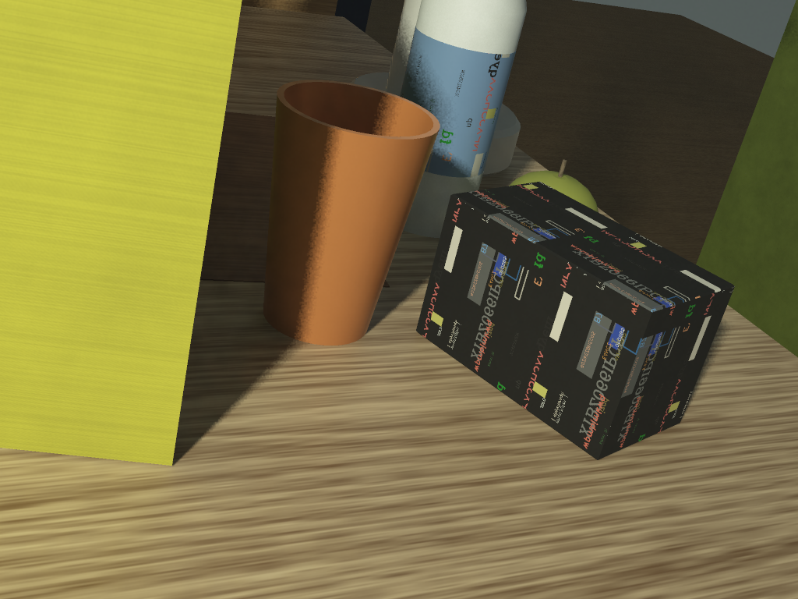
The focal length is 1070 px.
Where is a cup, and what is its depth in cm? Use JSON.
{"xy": [338, 203], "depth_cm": 46.2}
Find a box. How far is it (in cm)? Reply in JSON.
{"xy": [570, 313], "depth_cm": 46.2}
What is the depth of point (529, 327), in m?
0.480
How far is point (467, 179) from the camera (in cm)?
63.6
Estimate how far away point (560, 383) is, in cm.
47.2
